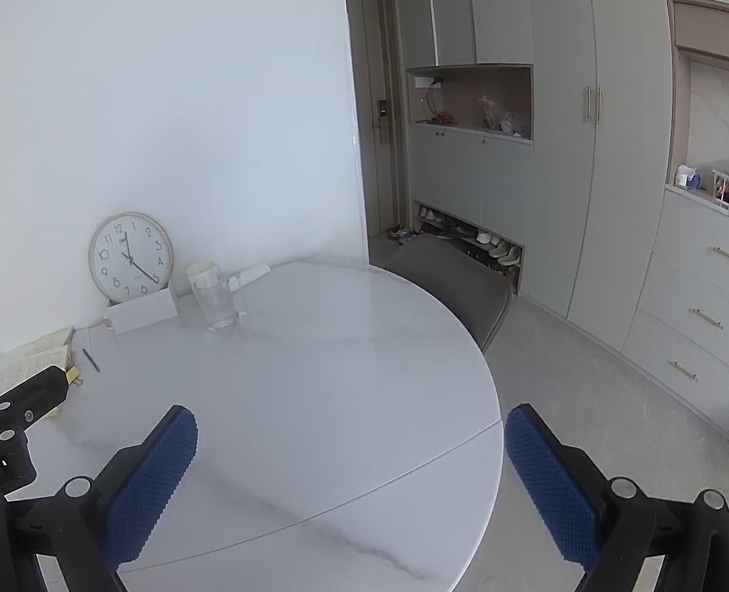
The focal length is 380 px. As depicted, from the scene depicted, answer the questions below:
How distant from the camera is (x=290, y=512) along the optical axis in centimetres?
46.0

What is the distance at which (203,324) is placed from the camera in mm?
893

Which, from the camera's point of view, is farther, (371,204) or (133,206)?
(371,204)

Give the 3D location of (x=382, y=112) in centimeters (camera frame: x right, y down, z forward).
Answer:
(16.1, -151.7, 284.7)

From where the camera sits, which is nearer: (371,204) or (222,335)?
(222,335)

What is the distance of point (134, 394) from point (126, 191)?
54.0 centimetres

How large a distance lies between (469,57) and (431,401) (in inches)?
85.99

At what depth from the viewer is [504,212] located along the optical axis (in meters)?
2.198

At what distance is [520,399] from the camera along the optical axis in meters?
1.559

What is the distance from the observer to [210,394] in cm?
67.4

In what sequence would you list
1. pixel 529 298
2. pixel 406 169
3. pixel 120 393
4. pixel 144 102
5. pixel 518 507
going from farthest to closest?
pixel 406 169 > pixel 529 298 > pixel 518 507 > pixel 144 102 > pixel 120 393

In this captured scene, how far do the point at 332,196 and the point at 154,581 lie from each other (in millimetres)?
1098

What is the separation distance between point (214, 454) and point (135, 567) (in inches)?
9.68

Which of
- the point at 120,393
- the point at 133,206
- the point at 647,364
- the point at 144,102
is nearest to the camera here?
the point at 120,393

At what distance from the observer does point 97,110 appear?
0.697 meters

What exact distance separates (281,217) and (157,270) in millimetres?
403

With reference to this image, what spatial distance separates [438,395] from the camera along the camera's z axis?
0.645m

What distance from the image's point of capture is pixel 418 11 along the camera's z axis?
209.8 centimetres

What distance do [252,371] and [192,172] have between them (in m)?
0.577

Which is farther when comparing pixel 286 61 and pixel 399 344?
pixel 286 61

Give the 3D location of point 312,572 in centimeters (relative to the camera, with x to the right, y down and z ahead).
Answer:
(-6.3, 35.1, 37.9)

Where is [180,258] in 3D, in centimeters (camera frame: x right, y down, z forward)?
(-53.1, -11.3, 99.4)

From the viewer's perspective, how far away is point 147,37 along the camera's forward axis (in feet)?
2.213
